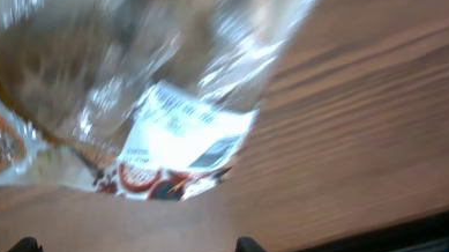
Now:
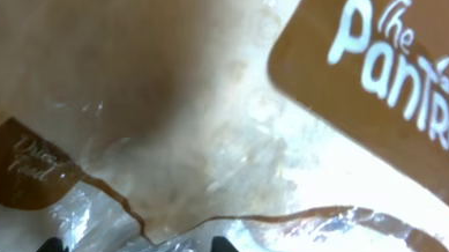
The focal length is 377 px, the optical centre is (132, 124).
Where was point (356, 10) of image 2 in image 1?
out of view
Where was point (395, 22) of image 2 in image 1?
out of view
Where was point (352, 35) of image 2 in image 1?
out of view
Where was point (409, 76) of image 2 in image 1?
out of view
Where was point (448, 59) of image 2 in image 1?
out of view
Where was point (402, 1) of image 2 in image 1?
out of view
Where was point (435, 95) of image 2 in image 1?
out of view
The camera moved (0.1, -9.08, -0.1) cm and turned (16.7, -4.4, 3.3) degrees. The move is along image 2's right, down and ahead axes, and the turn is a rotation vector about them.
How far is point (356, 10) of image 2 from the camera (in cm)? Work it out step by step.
Same point in image 1: out of view, so can't triangulate
Estimated depth: about 8.0 cm
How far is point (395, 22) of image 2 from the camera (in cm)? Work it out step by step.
Same point in image 1: out of view, so can't triangulate
Estimated depth: about 8.2 cm
